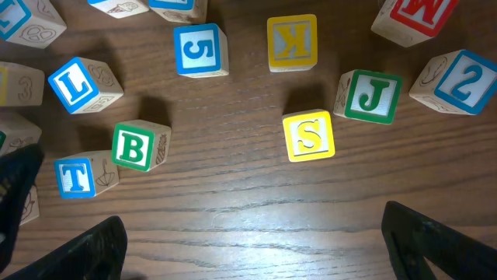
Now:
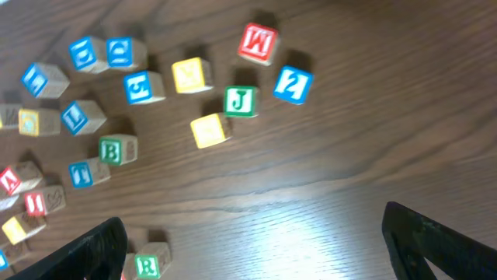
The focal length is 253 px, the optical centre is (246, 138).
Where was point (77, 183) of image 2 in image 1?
[67, 189]
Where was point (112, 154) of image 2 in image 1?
[136, 153]
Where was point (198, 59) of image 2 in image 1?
[313, 18]
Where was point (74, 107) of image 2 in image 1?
[75, 68]
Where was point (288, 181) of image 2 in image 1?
hidden
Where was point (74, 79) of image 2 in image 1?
[75, 22]
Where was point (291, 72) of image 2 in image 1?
[471, 62]
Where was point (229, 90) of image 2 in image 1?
[358, 77]
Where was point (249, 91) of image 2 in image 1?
[393, 83]
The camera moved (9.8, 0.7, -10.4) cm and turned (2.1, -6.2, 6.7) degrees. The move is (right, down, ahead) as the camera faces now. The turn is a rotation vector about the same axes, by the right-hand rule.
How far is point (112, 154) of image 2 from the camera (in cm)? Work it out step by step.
Same point in image 1: (136, 153)
Lens distortion: small
With the camera's turn undone = (136, 153) rotated by (-2.1, 6.2, -6.7) degrees = (170, 172)
Parallax in x = 170 - 112 = 58 px
Pixels from centre = 170 - 246 = -76 px
Depth = (focal length × move right - pixels from centre × move ahead) / parallax = (253 × 9.8 - (-76) × (-10.4)) / 58 = (2479.4 - 790.4) / 58 = 1689 / 58 = 29.1 cm
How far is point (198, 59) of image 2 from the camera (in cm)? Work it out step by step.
Same point in image 1: (313, 18)
Lens distortion: small
With the camera's turn undone = (313, 18) rotated by (-2.1, 6.2, -6.7) degrees = (327, 17)
Parallax in x = 327 - 198 = 129 px
Pixels from centre = 327 - 246 = 81 px
Depth = (focal length × move right - pixels from centre × move ahead) / parallax = (253 × 9.8 - 81 × (-10.4)) / 129 = (2479.4 - (-842.4)) / 129 = 3321.8 / 129 = 25.8 cm
